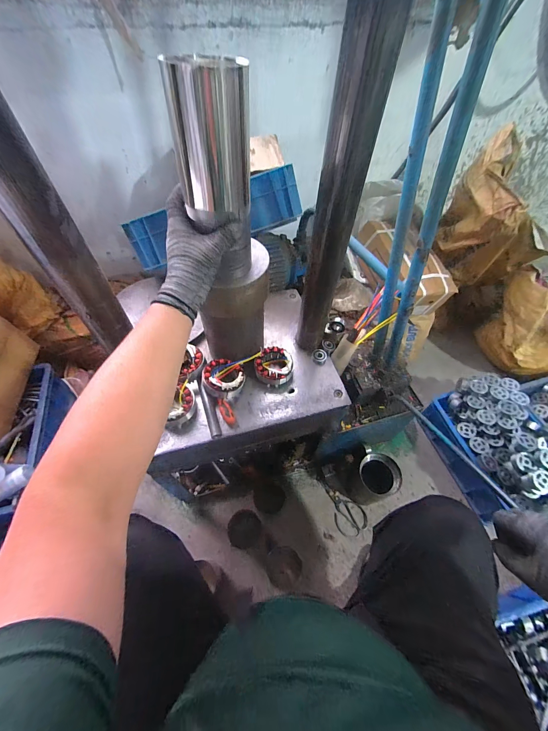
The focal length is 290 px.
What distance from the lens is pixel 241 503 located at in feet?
2.974

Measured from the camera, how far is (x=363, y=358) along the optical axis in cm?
80.2

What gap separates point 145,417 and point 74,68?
34.23 inches

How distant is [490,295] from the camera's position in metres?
1.321

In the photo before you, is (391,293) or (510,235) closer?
(391,293)

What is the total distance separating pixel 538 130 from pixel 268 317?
54.90 inches

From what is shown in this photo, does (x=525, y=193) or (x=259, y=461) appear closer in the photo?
(x=259, y=461)

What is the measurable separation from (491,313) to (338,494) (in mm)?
1104

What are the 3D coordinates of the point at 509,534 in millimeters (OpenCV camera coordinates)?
(293, 211, 356)

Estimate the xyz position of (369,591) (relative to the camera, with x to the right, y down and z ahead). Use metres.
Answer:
(0.165, 0.390, 0.492)

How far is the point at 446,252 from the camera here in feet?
3.666

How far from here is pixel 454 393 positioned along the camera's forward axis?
99.7cm

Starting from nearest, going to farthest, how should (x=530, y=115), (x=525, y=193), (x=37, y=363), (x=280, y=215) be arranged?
1. (x=280, y=215)
2. (x=37, y=363)
3. (x=530, y=115)
4. (x=525, y=193)

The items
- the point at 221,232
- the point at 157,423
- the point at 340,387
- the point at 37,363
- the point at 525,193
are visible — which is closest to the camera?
the point at 157,423

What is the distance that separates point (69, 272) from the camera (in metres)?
0.382

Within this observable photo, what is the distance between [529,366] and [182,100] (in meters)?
1.403

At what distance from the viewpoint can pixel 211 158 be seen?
13.41 inches

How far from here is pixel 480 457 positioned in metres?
0.878

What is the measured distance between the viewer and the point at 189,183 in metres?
0.359

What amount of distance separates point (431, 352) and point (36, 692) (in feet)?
4.901

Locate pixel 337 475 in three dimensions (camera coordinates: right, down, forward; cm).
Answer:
(21.3, 36.7, 95.7)

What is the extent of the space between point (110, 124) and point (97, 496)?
0.926 metres

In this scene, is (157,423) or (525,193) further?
(525,193)
